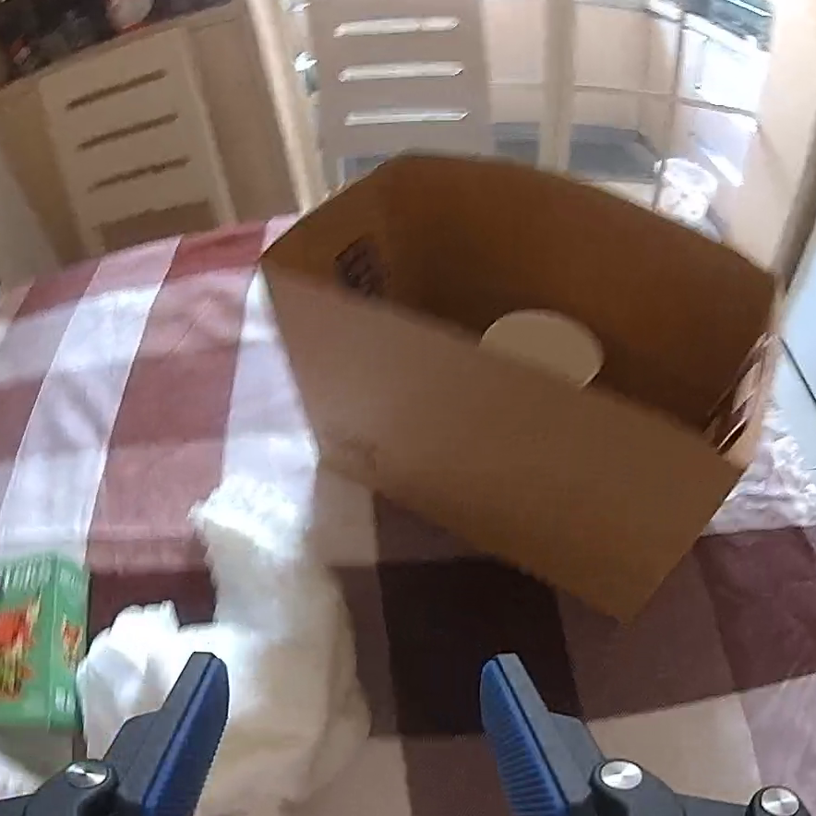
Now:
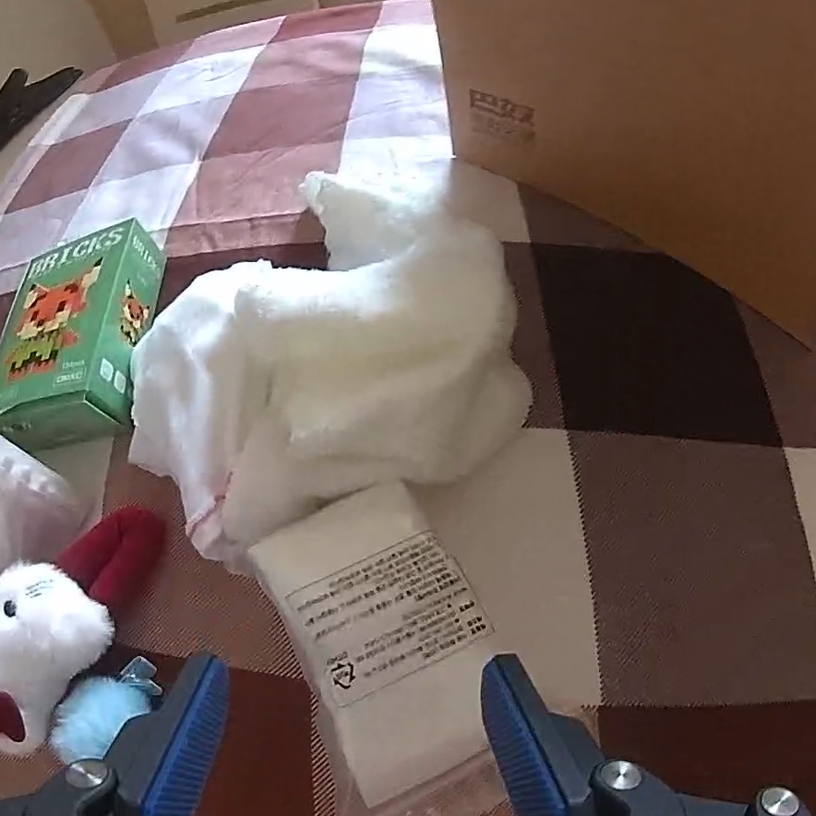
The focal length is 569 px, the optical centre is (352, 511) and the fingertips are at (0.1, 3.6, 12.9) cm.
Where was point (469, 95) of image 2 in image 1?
[326, 427]
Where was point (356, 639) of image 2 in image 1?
out of view
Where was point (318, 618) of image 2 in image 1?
out of view
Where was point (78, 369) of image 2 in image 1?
[39, 701]
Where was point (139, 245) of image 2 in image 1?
[66, 576]
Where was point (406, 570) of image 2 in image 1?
out of view
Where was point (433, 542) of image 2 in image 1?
out of view
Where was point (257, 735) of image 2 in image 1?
out of view
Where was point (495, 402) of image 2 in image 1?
[341, 735]
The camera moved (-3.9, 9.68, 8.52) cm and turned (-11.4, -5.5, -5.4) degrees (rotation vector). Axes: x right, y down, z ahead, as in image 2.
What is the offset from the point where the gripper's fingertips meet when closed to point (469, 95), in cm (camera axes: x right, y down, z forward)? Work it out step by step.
In image 1: (326, 427)
Lens distortion: too large to triangulate
Estimated depth ≈ 21.6 cm
Right of the camera ≈ 5.6 cm
Down from the camera ≈ -20.0 cm
From the fingertips = (right, down, depth) - fingertips = (5.6, -20.0, 21.6) - (0.1, 3.6, 12.9) = (5.5, -23.6, 8.7) cm
Between the fingers? no
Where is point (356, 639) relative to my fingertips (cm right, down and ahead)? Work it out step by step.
In image 1: out of view, so can't triangulate
Estimated depth ≈ 17.2 cm
Right of the camera = (x - centre x) * depth / focal length = (356 - 352) * 17.2 / 569 = 0.1 cm
Down from the camera = (y - centre y) * depth / focal length = (639 - 511) * 17.2 / 569 = 3.9 cm
From the fingertips = (right, down, depth) - fingertips = (0.1, 3.9, 17.2) - (0.1, 3.6, 12.9) = (0.0, 0.3, 4.3) cm
Between the fingers? no
